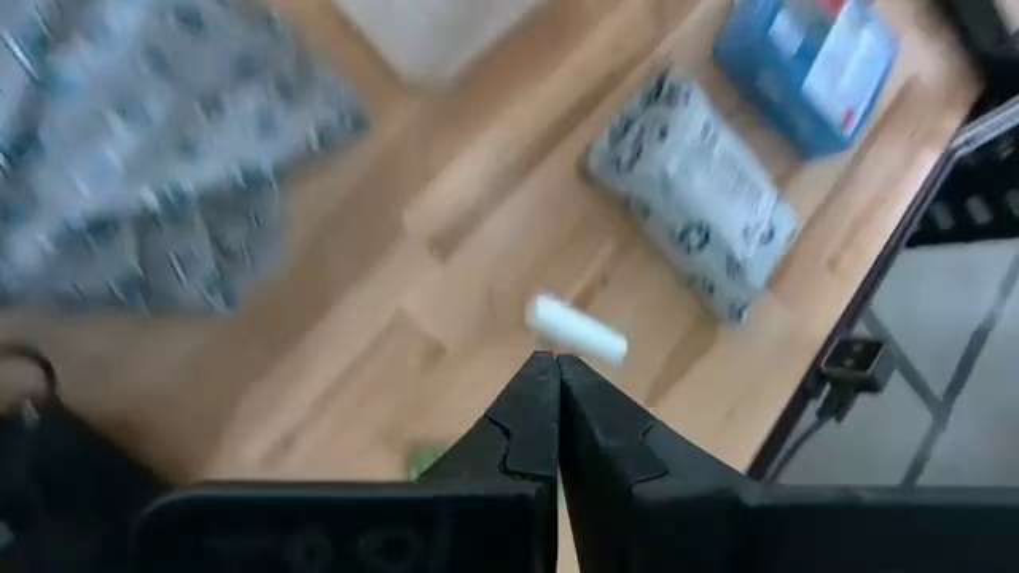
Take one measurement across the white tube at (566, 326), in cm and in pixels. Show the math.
Physical size ≈ 8.2 cm
Opposite edges: (528, 305), (623, 359)
Size in the image = √((623 − 528)² + (359 − 305)²) = 109 px
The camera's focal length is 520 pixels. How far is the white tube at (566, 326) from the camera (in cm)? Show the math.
Depth = focal length × physical size ÷ size in the image = 520 × 8.2 ÷ 109 = 39.1 cm
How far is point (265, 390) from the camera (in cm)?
30.9
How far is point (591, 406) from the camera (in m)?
0.080
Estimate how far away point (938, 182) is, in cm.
57.4
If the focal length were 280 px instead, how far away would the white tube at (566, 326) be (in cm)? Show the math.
Depth = focal length × physical size ÷ size in the image = 280 × 8.2 ÷ 109 = 21.1 cm
